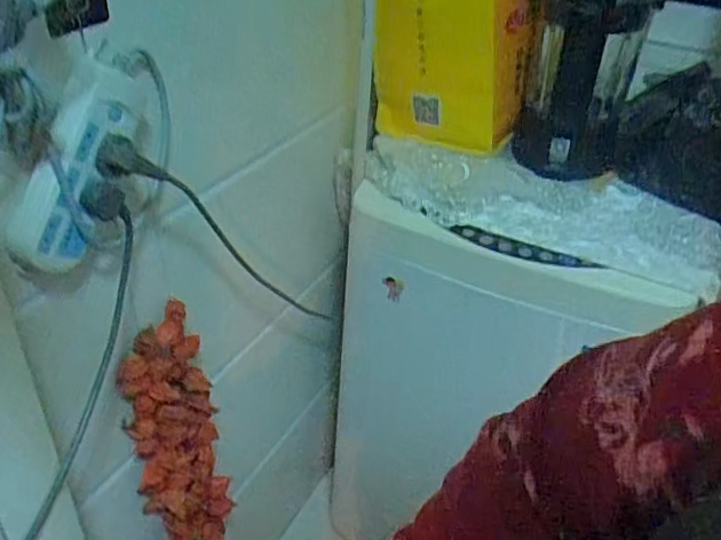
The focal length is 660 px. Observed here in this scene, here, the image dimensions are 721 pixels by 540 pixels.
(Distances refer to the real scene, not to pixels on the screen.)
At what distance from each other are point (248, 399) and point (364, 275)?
1.352ft

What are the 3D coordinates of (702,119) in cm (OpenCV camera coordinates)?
(50.3, -22.2, 97.7)

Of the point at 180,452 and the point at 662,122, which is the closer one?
the point at 180,452

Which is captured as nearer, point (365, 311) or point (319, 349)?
point (365, 311)

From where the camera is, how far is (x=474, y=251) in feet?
2.870

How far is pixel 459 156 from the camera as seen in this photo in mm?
1006

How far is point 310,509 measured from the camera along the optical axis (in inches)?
56.50

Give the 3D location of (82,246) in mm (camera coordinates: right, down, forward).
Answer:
(-257, -22, 604)

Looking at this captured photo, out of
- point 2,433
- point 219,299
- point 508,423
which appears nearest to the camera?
point 508,423

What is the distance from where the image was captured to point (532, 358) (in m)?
0.941

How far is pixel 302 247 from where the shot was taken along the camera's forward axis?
110.9cm

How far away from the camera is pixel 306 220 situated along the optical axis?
1.092m

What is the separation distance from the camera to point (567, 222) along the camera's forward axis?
896 millimetres

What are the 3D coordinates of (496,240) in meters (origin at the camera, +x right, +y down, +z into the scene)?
(0.180, -0.039, 0.877)

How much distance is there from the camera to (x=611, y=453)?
0.947ft

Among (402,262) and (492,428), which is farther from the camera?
(402,262)

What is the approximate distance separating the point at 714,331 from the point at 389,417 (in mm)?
885

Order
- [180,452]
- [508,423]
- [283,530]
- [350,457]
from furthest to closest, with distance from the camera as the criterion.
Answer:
[283,530] > [350,457] > [180,452] > [508,423]

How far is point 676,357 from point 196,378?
26.22 inches

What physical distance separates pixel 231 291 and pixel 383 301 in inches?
9.05

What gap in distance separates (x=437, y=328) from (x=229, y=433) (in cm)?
51.3

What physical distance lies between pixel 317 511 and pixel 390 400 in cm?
48.3

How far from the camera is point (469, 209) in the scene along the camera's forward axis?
91.5 cm
